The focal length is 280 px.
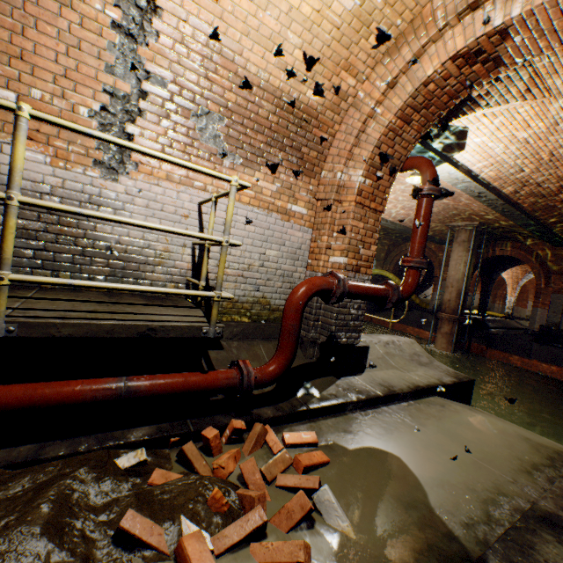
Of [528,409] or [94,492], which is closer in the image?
[94,492]

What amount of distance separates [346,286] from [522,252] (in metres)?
16.1

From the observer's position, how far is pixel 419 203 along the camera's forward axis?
397cm

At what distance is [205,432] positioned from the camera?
7.42 feet

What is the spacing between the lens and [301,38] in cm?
328

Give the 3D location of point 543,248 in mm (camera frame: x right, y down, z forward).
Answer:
(12050, -1519, 12961)

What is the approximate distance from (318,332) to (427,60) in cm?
373

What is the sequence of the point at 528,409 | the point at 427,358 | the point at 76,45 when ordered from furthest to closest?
the point at 528,409 → the point at 427,358 → the point at 76,45

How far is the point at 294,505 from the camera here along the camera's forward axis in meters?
1.76

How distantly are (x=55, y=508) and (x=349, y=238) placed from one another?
3865 mm

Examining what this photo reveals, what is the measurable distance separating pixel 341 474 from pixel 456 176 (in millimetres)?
7307

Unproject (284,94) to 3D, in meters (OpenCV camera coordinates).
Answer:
(0.04, -2.42, 3.64)

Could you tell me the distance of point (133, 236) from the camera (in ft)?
10.5

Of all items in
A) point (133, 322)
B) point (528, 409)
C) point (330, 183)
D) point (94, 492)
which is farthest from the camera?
point (528, 409)

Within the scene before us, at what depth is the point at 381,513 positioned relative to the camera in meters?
1.94

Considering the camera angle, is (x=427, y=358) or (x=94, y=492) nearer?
(x=94, y=492)

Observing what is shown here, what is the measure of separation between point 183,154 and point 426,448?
4.17m

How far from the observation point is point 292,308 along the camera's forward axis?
287 centimetres

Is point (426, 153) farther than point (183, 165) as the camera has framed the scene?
Yes

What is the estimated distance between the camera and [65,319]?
1873mm

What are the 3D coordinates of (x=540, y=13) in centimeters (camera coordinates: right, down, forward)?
(234, -242, 254)

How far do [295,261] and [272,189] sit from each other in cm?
115

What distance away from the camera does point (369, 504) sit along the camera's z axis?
2.00 metres
